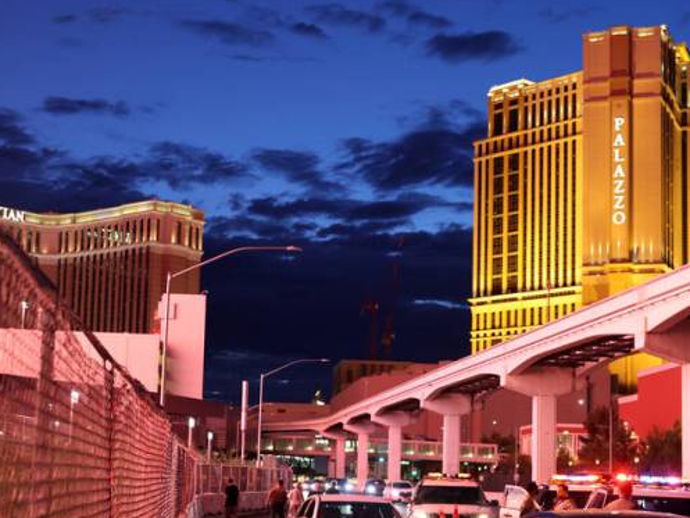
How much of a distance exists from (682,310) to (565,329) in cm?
1430

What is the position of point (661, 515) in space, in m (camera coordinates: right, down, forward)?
(2.66, 2.16, 10.97)

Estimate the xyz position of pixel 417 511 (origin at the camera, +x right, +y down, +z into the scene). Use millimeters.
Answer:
(1655, 5791, 29921)

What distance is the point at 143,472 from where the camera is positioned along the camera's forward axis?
1267cm

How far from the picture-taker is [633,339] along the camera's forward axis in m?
53.2

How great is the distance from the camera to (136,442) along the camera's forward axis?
454 inches

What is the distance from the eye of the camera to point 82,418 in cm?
721

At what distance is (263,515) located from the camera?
5643 cm

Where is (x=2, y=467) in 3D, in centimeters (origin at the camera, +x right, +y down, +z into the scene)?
(-141, 85, 536)

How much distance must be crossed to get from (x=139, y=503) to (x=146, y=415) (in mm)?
1434

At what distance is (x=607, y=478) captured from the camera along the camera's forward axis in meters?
29.4

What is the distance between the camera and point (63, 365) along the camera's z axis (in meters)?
6.80

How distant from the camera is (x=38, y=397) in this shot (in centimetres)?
522

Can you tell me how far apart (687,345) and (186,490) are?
2492cm

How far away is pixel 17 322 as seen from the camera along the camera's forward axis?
4.96 meters

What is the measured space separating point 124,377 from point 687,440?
134 ft
